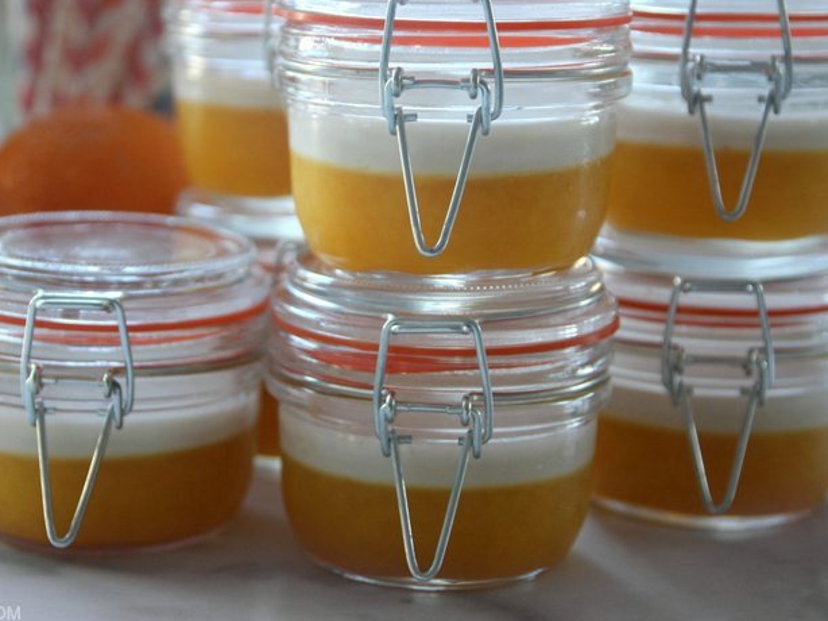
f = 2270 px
Between the whole orange located at column 92, row 161 and the glass jar located at column 451, row 107, the more distant from the lens is the whole orange.
Going straight from the metal wire clasp located at column 465, row 84 to the glass jar located at column 451, row 107 covers 0.8 centimetres.
